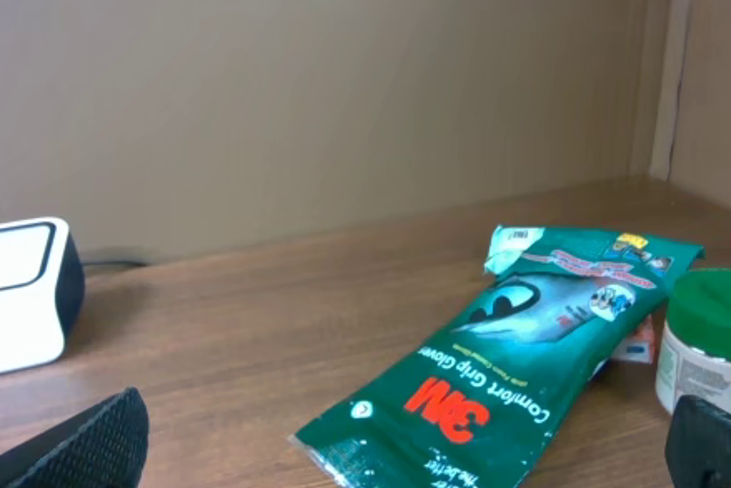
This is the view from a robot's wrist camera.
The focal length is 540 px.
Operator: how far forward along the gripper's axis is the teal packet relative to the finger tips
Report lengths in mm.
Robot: 166 mm
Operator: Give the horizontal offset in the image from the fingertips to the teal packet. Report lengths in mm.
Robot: 12 mm to the right
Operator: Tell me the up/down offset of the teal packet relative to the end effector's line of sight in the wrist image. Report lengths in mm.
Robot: 182 mm down
